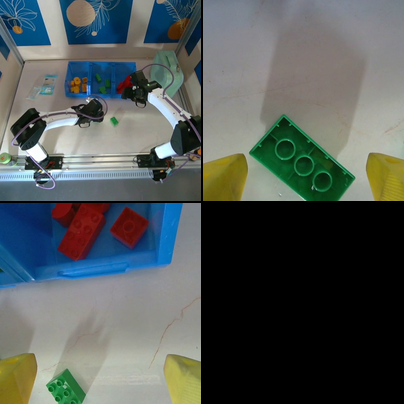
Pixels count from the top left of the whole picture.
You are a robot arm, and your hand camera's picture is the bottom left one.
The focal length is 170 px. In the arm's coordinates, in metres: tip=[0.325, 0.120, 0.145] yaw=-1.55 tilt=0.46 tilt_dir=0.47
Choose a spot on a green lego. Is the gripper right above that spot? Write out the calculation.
Green lego: pixel (65, 392)
Going straight down, the gripper lands at: (121, 322)
Offset right in the picture ≈ -0.072 m
Offset up in the picture ≈ -0.095 m
Picture right, in the arm's axes = (cos(yaw), sin(yaw)) = (cos(-1.55), sin(-1.55)) = (0.021, -1.000)
Picture up, in the arm's axes = (-sin(yaw), cos(yaw)) = (1.000, 0.021)
Move = offset right × picture right + offset up × picture up = -0.072 × (0.021, -1.000) + (-0.095) × (1.000, 0.021) = (-0.097, 0.070) m
Goal = tip + move = (0.325, 0.120) + (-0.097, 0.070) = (0.228, 0.190) m
Length of the move = √((-0.097)² + 0.070²) = 0.120 m
Lined up (within 0.02 m)? 0.120 ≥ 0.02, so no
